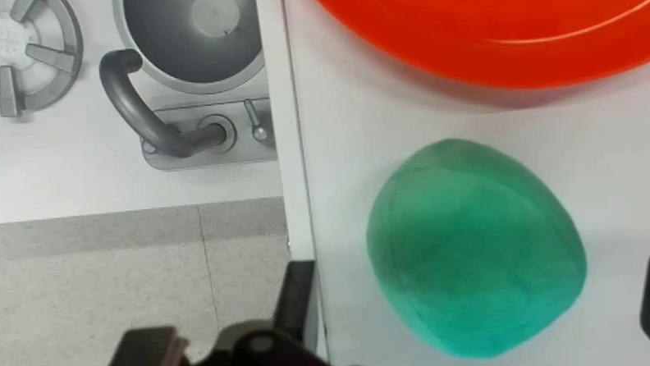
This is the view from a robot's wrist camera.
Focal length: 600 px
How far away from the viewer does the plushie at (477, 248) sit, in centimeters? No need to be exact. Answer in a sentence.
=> By my estimate, the plushie at (477, 248) is 16 centimetres from the camera.
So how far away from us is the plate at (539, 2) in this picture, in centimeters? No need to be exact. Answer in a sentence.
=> In this image, the depth of the plate at (539, 2) is roughly 19 centimetres.
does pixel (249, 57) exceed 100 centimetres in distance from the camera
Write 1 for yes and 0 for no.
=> 0
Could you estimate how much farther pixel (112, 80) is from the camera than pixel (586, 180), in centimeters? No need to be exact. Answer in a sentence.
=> The range offset of pixel (112, 80) beyond pixel (586, 180) is 24 centimetres.
